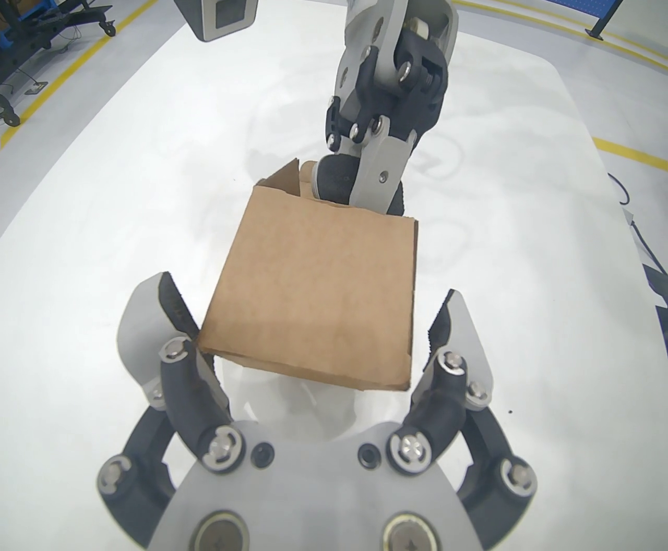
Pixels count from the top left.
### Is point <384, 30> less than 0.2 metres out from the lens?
yes

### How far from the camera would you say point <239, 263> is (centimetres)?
10.7 centimetres

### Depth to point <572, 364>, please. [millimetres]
178 millimetres

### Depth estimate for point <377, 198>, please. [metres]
0.133 metres

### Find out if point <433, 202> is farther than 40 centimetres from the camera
no

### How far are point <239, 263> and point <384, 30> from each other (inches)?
4.8 inches

